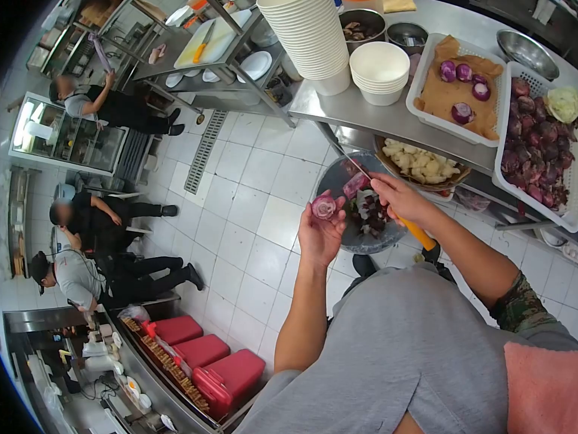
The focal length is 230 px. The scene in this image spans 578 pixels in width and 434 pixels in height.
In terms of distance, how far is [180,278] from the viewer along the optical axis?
2022 mm

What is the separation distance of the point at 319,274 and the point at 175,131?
2512mm

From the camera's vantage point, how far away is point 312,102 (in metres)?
0.624

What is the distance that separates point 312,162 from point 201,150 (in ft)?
3.865

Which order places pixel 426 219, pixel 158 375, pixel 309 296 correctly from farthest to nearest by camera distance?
pixel 158 375
pixel 309 296
pixel 426 219

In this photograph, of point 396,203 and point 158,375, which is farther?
point 158,375

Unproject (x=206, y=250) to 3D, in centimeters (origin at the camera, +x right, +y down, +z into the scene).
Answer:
(-74.9, 29.0, 196.4)

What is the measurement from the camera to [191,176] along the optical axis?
2.159 metres

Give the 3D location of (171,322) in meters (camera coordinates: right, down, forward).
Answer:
(-1.115, 0.932, 1.766)

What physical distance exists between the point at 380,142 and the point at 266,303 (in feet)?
4.503

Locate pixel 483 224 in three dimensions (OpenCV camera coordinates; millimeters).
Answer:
(1258, 45, 1114)

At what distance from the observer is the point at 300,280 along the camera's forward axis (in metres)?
0.454

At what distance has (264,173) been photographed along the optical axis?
1772 mm

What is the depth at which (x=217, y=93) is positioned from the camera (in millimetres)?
1781

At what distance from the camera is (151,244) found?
234.0 centimetres

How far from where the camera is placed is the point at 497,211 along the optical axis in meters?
0.907

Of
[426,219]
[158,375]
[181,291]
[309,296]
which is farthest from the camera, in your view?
[181,291]

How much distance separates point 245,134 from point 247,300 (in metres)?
1.361

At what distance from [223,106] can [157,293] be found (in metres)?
1.903

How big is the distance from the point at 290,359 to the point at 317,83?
68.6 cm

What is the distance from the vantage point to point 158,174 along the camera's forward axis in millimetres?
2422

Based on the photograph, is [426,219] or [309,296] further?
[309,296]
